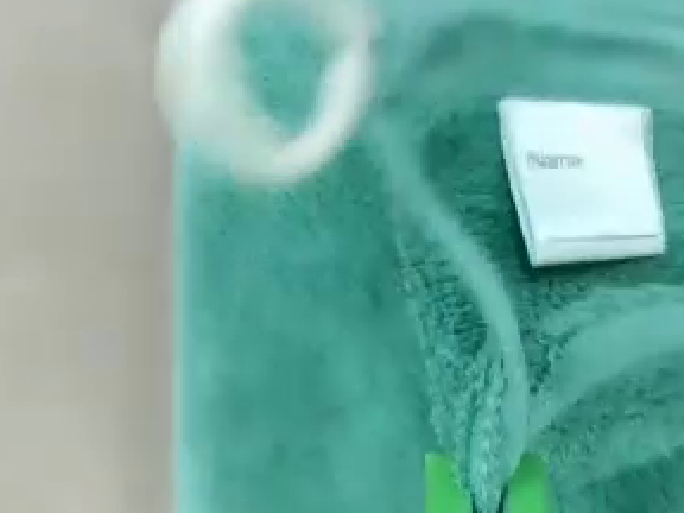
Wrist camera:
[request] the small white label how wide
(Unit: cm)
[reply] 3.4 centimetres
